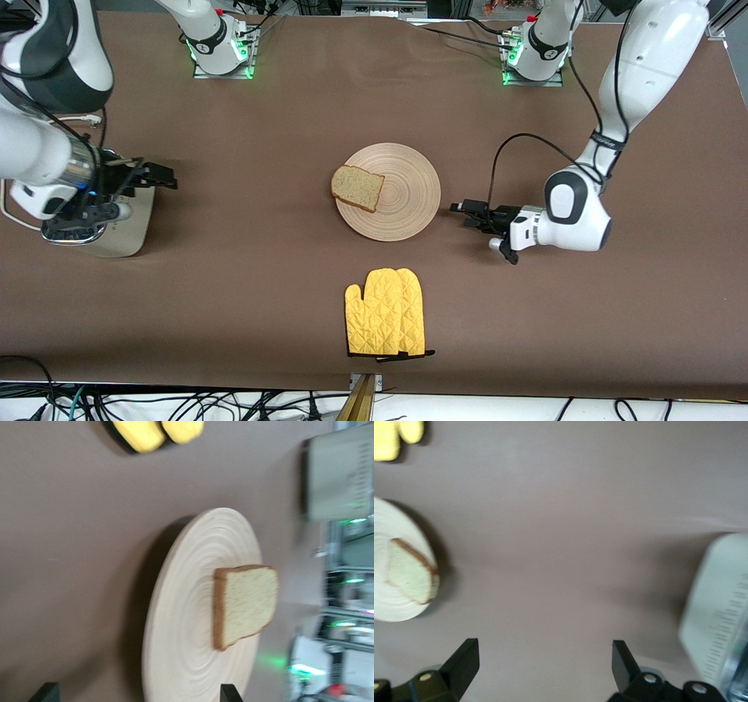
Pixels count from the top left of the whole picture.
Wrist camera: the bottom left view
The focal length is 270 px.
Query: how far to strafe and how far to raise or lower to aim at the bread @ (245,605)
Use centimeters.
Result: Go 13.6 cm to the right and 1.5 cm up.
Query: How far do I need to slide sideways to line up with the plate @ (190,647), in centimeters?
Result: Should be 5.1 cm to the right.
Query: How far past the fingertips, in the pointing direction, is the plate @ (190,647), in centimeters?
Result: That'd be 16.5 cm.
